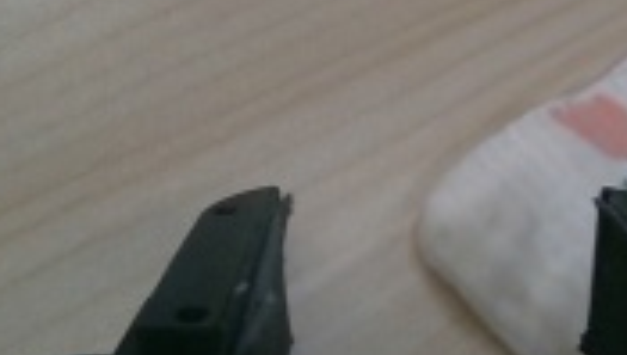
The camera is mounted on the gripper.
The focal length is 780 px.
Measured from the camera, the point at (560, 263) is five inches away.
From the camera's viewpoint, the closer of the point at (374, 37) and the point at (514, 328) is the point at (514, 328).
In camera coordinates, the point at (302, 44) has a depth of five inches.
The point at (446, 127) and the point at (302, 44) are one inch apart.
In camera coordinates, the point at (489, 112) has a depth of five inches.
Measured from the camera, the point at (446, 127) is five inches away.
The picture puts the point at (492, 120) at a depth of five inches.
